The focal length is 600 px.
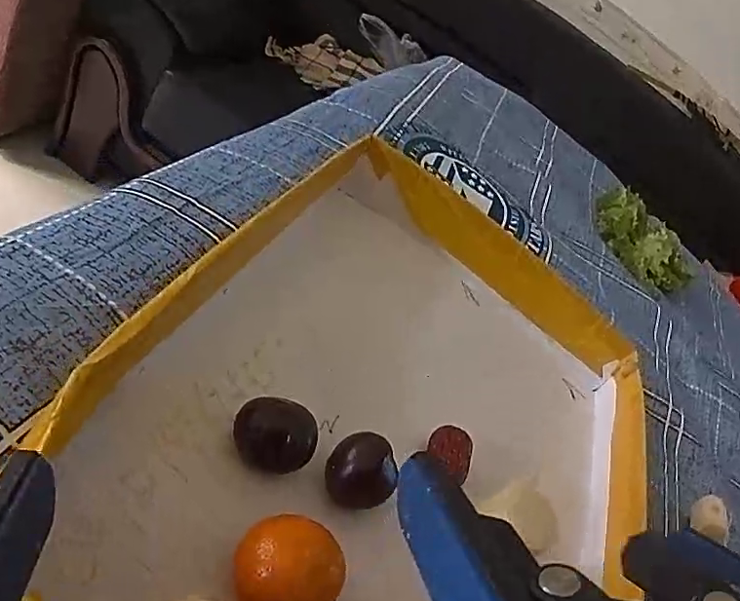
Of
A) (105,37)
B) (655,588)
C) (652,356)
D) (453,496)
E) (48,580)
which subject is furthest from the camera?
(105,37)

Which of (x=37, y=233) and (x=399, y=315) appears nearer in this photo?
(x=37, y=233)

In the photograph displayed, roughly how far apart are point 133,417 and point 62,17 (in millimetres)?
1307

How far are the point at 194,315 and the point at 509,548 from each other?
0.173 metres

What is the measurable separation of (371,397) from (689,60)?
178.4 cm

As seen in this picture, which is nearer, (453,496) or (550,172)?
(453,496)

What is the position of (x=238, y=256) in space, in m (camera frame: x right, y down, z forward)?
(-0.054, -0.018, 0.244)

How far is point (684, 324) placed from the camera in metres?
0.588

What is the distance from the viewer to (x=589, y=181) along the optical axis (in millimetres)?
712

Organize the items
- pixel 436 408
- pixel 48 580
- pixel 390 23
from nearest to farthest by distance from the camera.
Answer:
pixel 48 580 < pixel 436 408 < pixel 390 23

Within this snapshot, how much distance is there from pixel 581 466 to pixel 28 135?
1533 millimetres

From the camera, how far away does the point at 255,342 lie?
24.5 centimetres

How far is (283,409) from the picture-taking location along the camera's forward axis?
0.203 metres

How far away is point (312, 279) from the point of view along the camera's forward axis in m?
0.292

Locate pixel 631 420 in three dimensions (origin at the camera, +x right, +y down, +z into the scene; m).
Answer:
(0.157, 0.068, 0.326)

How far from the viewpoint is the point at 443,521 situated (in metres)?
0.096

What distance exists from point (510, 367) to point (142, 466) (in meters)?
0.229

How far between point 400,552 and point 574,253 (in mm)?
388

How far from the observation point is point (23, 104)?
1.232 metres

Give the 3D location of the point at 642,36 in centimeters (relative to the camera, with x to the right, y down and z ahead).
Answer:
(85.7, -76.2, 154.4)

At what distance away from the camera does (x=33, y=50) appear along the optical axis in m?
1.132

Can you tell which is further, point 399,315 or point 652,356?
point 652,356

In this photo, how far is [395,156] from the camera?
14.28 inches
